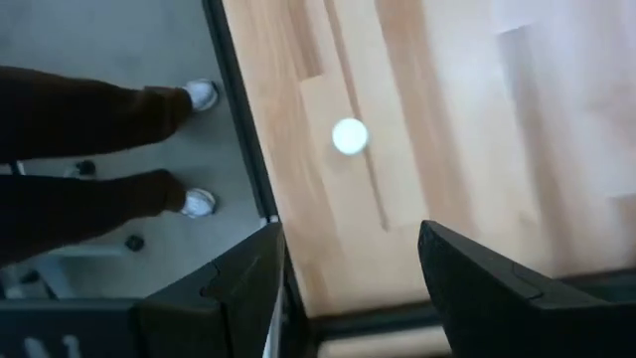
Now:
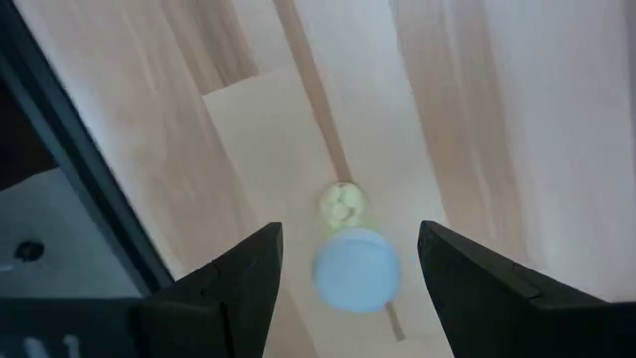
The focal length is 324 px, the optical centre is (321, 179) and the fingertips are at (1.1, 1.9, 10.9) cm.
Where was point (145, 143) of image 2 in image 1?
[270, 105]
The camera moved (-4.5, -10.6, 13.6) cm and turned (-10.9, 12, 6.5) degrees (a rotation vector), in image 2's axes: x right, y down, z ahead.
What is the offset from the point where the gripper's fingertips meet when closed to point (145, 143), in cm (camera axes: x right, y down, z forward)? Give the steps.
Same point in image 1: (270, 105)
Lens distortion: small
Corrected for the turn = (270, 105) rotated by (10.9, -12, -6.5) degrees = (178, 41)
Disparity in y = 41 - 143 = -102 px
Pixels from centre = 41 - 179 = -138 px
Depth = (focal length * move down - pixels from centre * move ahead) / disparity = (324 * (-10.6) - (-138) * 13.6) / (-102) = (-3434.4 - (-1876.8)) / (-102) = -1557.6 / (-102) = 15.3 cm
Right of the camera = (x - centre x) * depth / focal length = (145 - 321) * 15.3 / 324 = -8.3 cm
Down from the camera = (y - centre y) * depth / focal length = (143 - 179) * 15.3 / 324 = -1.7 cm
From the fingertips = (right, down, depth) - fingertips = (-8.3, -1.7, 15.3) - (1.1, 1.9, 10.9) = (-9.4, -3.6, 4.4) cm
Between the fingers? no
